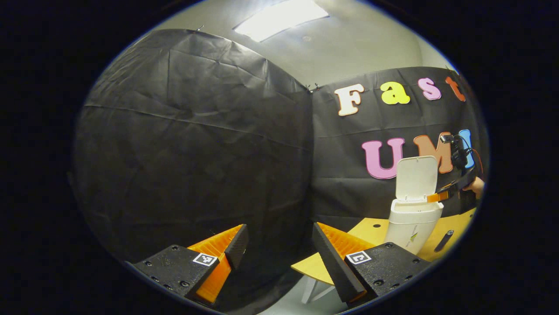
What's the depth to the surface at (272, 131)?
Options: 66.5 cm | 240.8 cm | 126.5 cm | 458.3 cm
66.5 cm
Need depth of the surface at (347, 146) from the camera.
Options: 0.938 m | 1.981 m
0.938 m
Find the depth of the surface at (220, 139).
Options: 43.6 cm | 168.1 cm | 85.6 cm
43.6 cm
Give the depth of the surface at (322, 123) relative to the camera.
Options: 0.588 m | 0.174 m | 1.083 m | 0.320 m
1.083 m
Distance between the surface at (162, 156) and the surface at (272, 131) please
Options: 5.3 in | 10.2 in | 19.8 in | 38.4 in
19.8 in
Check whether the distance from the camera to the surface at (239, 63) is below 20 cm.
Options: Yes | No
No
